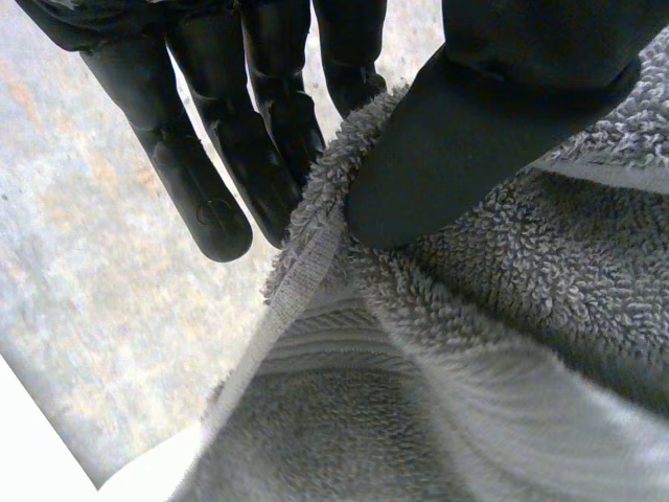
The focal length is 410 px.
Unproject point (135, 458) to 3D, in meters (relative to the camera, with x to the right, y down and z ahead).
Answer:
(-0.341, 0.348, 0.693)

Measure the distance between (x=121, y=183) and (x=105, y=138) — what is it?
7.4 cm

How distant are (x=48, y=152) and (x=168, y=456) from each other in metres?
0.514

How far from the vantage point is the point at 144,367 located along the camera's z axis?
0.688m

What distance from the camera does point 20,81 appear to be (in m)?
0.610

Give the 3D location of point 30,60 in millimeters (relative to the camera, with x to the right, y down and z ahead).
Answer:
(-457, -292, 610)

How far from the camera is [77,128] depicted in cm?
63.4

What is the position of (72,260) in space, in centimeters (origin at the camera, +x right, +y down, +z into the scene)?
(-41.9, 1.0, 64.8)

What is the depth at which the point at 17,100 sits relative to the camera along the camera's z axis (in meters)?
0.611

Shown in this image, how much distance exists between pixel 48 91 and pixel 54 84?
15 mm

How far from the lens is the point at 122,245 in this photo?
66.4 cm

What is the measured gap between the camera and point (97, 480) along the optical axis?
671 mm

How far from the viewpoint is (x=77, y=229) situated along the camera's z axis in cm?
64.6

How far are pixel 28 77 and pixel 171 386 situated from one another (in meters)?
0.532

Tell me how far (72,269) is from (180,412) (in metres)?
0.298

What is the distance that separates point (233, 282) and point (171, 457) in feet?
0.960

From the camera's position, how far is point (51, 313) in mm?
647

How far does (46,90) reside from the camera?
619 mm
